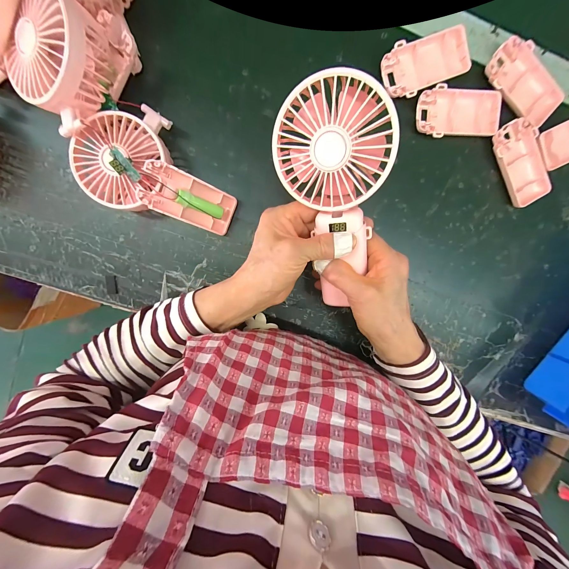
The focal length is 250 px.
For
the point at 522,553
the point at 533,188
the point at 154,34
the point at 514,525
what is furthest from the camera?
the point at 533,188

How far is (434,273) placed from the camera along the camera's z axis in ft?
1.061

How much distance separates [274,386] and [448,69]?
375 millimetres

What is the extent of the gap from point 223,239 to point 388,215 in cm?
20.5

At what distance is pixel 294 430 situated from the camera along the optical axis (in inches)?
6.31

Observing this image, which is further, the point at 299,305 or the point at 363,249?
the point at 299,305

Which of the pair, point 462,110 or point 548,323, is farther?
point 548,323

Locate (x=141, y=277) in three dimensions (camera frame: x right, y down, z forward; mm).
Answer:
(-173, -8, 304)

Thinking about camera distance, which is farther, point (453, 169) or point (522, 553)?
point (453, 169)

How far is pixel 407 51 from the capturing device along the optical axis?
0.272m

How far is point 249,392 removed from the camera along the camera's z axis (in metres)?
0.178

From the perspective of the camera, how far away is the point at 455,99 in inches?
11.09

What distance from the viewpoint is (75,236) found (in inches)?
11.55

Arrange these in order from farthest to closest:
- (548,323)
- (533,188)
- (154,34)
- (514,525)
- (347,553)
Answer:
(548,323) → (533,188) → (154,34) → (514,525) → (347,553)

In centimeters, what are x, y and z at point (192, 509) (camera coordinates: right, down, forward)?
(-4.2, 10.4, 11.6)

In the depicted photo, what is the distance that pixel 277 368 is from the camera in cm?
20.4

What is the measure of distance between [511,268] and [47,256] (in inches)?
22.79

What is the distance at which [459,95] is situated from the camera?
0.280 meters

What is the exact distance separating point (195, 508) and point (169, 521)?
12 mm

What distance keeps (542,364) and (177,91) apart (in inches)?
22.83

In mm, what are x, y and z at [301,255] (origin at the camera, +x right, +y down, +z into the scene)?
(14, -23, 203)

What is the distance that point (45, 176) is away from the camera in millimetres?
282

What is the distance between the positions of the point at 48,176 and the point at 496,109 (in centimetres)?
51.4
